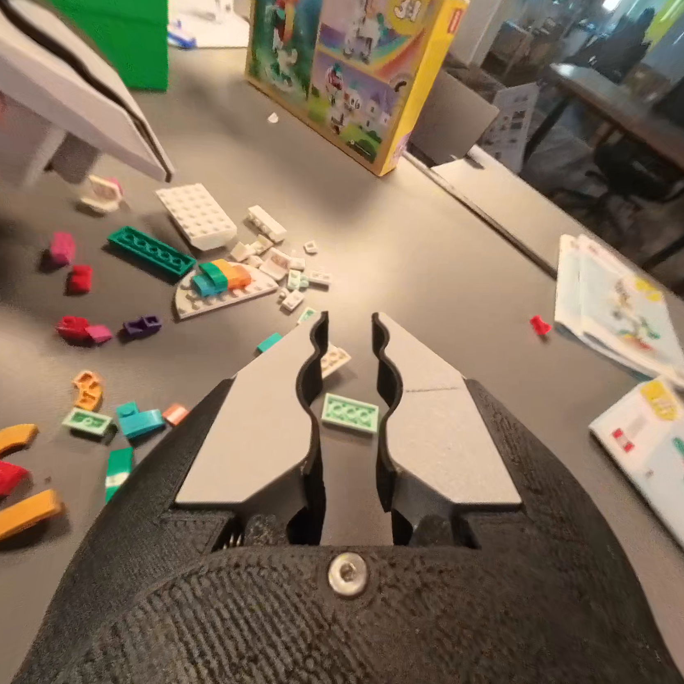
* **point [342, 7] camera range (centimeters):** 28
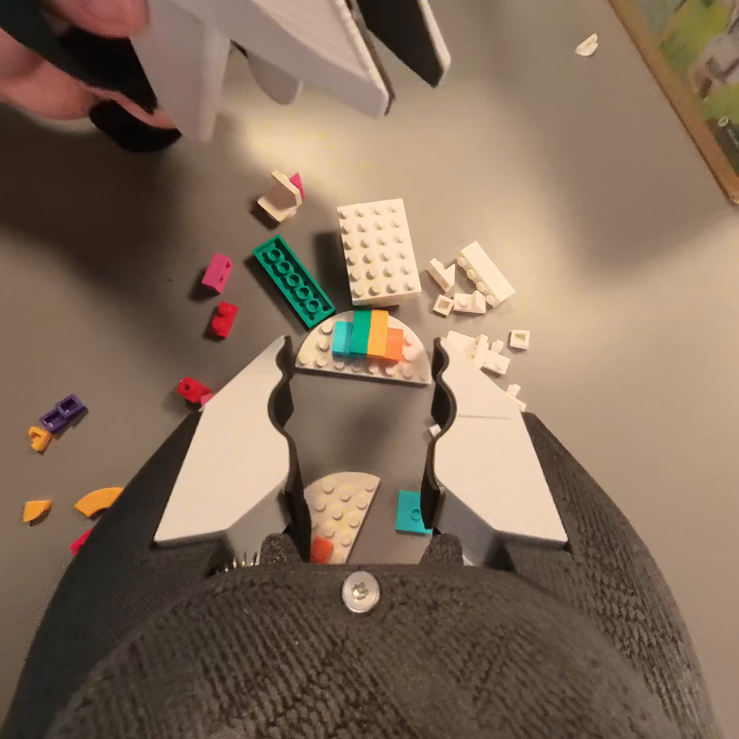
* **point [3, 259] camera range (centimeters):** 15
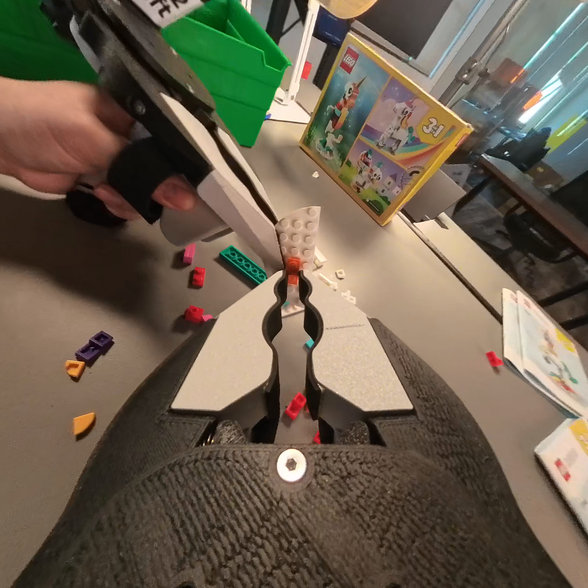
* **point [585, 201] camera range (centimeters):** 208
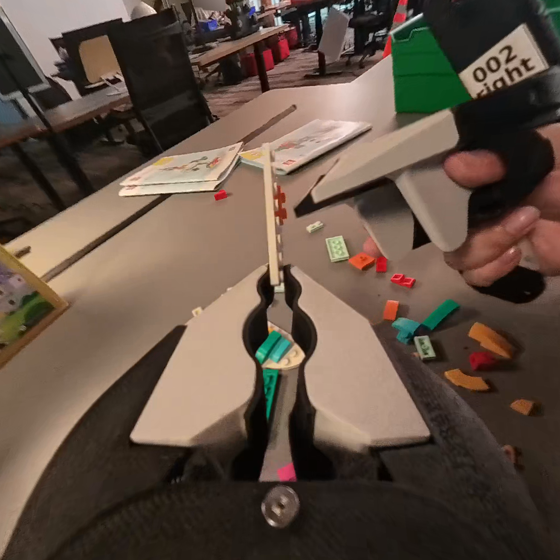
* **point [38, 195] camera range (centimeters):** 311
